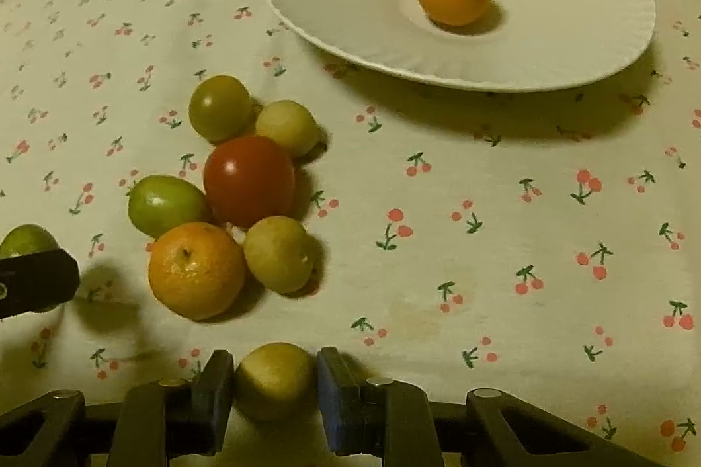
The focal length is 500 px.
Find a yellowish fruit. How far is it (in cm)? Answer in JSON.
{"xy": [274, 381], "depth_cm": 13.0}
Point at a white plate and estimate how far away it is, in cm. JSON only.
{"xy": [342, 4], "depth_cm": 23.5}
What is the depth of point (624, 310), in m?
0.152
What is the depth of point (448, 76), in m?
0.172
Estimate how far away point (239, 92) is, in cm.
22.0
